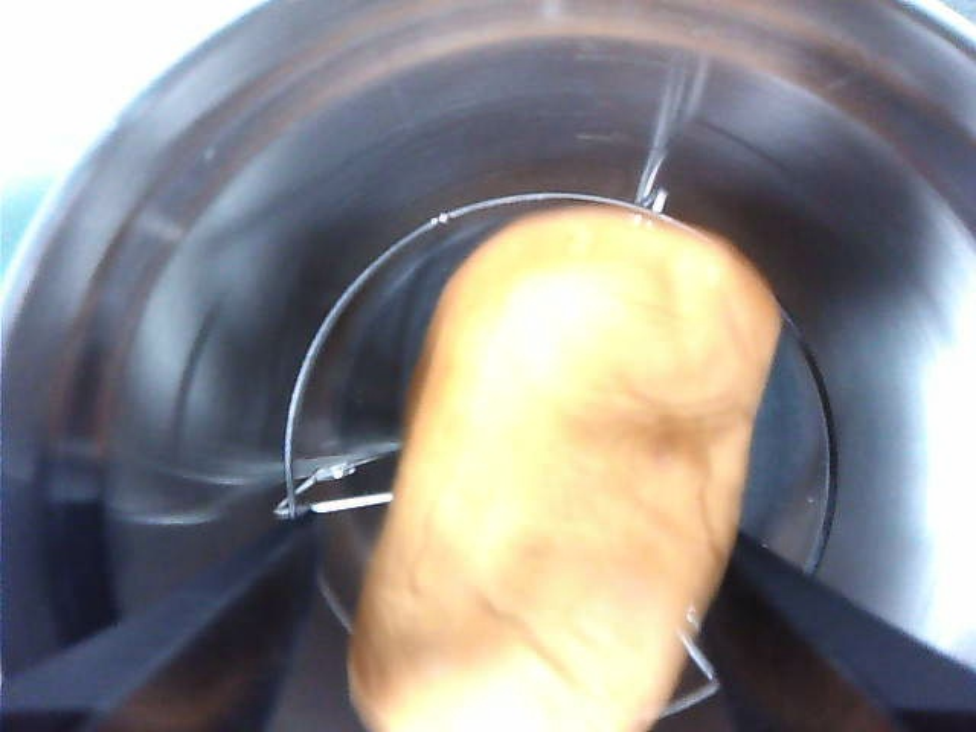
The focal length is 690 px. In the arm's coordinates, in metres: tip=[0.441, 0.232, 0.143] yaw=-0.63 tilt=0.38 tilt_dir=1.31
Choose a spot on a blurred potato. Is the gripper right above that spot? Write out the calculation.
Blurred potato: pixel (563, 471)
Going straight down, the gripper lands at: (505, 529)
Gap right in the image ≈ 0.012 m
Gap up in the image ≈ 0.016 m
Image right, in the arm's axes = (cos(yaw), sin(yaw)) = (cos(-0.63), sin(-0.63)) = (0.808, -0.589)
Image up, in the arm's axes = (-sin(yaw), cos(yaw)) = (0.589, 0.808)
Move = gap right × image right + gap up × image up = 0.012 × (0.808, -0.589) + 0.016 × (0.589, 0.808) = (0.019, 0.006) m
Target = tip + move = (0.441, 0.232) + (0.019, 0.006) = (0.460, 0.238) m
Length of the move = √(0.019² + 0.006²) = 0.01992 m
Lined up (within 0.02 m)? 0.01992 < 0.02, so yes
